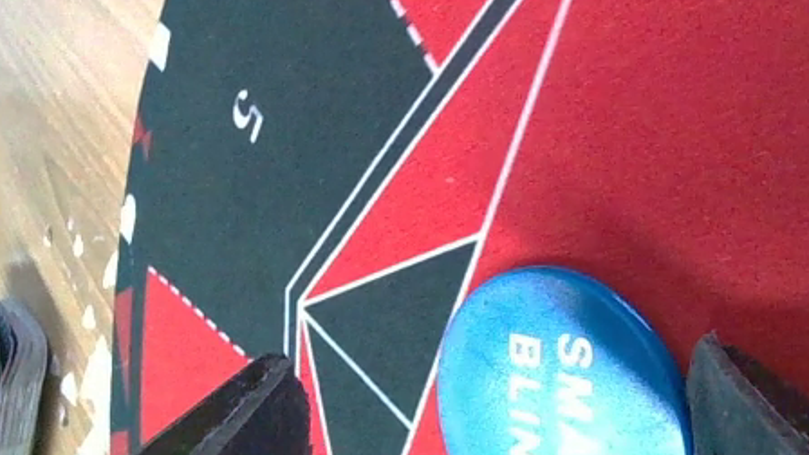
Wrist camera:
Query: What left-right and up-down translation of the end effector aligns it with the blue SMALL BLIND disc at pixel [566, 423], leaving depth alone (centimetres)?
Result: Right 1.0 centimetres and down 1.2 centimetres.
